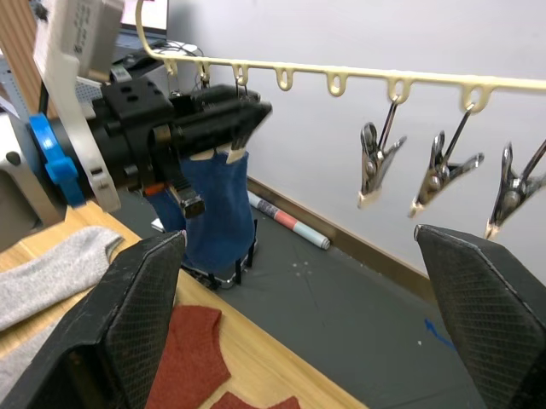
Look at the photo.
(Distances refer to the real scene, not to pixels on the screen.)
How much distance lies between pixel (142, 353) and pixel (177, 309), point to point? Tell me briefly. Roughly 31.9 cm in a straight line.
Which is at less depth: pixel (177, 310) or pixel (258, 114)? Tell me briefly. Pixel (258, 114), it seems.
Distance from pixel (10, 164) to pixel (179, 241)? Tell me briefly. 10.6 cm or so.
